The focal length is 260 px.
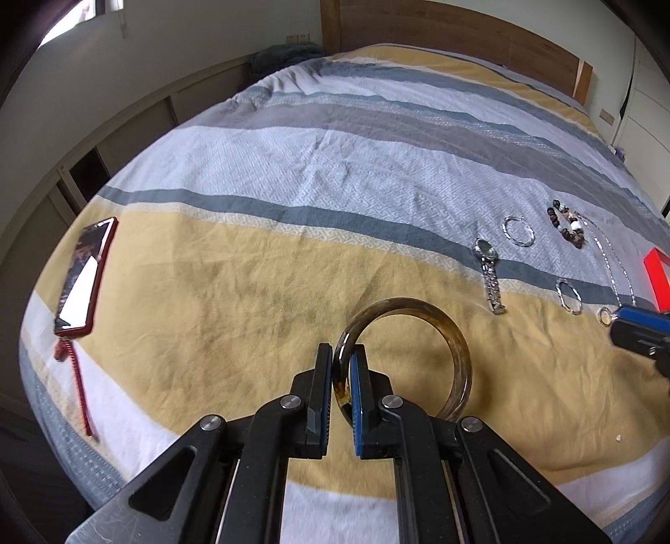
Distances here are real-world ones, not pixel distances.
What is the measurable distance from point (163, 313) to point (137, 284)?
51mm

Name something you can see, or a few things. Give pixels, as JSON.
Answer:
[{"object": "red case", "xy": [86, 278]}, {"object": "amber bangle", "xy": [454, 347]}]

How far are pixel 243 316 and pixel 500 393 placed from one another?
0.178 meters

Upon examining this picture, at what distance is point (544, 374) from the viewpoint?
0.138 m

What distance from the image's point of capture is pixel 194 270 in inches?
6.98

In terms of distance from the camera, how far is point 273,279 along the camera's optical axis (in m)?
0.175

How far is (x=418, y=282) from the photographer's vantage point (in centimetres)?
17.6

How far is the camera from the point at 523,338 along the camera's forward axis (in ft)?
0.509

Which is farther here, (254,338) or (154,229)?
(154,229)

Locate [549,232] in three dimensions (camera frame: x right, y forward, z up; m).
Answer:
(0.234, 0.215, 0.059)

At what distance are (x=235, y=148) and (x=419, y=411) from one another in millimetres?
353

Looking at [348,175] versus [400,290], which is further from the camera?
[348,175]

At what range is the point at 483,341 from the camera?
155 millimetres

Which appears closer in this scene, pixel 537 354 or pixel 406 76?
pixel 537 354

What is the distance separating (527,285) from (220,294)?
247mm

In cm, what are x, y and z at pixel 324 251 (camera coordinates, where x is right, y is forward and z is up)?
(-1.2, 18.8, 2.5)

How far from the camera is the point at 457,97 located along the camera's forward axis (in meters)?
0.525

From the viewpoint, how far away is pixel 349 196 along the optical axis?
228mm
